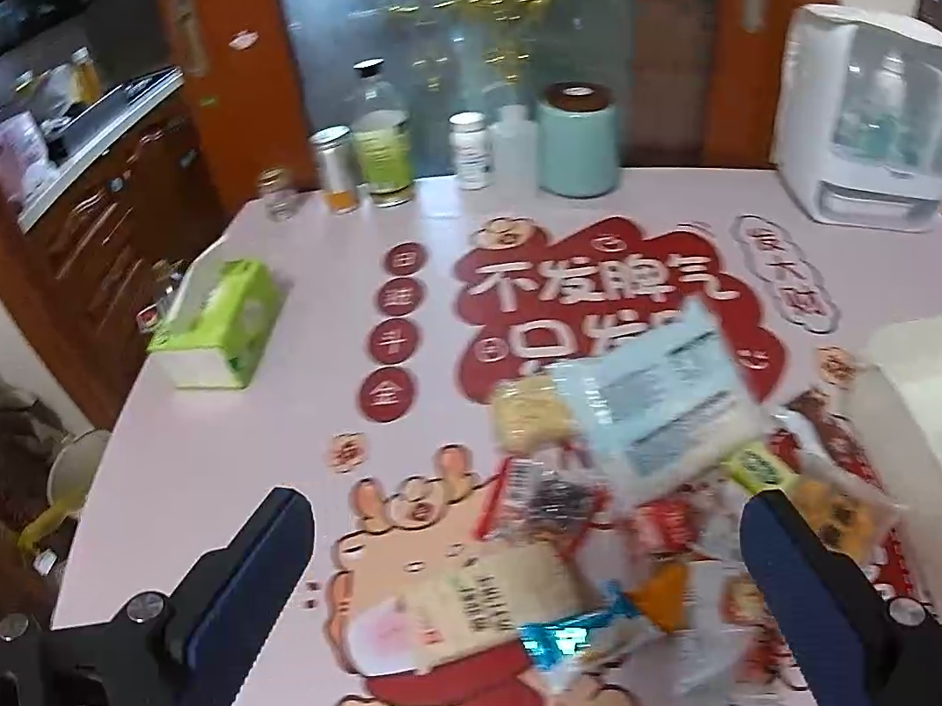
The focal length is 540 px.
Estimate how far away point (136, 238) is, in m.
1.33
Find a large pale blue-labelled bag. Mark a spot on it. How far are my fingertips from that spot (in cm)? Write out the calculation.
Where the fingertips would meet: at (519, 486), depth ≈ 13.1 cm
Large pale blue-labelled bag: at (661, 403), depth ≈ 38.7 cm
Ahead = object depth - fingertip depth = 38.7 - 13.1 = 25.6 cm
Right of the fingertips ≈ 10.4 cm
Down from the fingertips ≈ 0.8 cm
Distance = √(ahead² + right² + down²) = √(25.6² + 10.4² + 0.8²) = 27.6 cm
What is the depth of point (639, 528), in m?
0.35
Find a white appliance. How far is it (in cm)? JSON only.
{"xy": [872, 113], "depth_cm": 54.2}
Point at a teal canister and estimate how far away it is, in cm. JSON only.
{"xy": [578, 140], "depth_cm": 63.4}
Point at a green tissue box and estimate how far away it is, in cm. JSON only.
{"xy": [222, 320], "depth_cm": 45.7}
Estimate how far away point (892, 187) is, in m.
0.57
